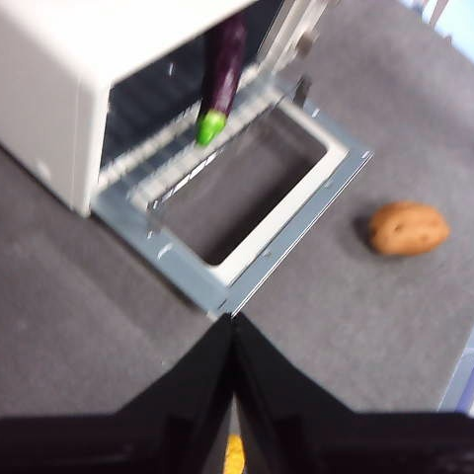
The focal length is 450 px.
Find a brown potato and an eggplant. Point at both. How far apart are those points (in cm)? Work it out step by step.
Brown potato: pixel (406, 227), depth: about 49.4 cm
Eggplant: pixel (226, 39), depth: about 41.7 cm
Difference across the image: about 26.2 cm
Depth difference = 49.4 - 41.7 = 7.7 cm
Distance = sqrt(difference across the image^2 + depth difference^2) = sqrt(26.2^2 + 7.7^2) = 27.3 cm
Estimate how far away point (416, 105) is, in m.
0.671
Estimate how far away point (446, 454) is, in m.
0.051
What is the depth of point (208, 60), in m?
0.420
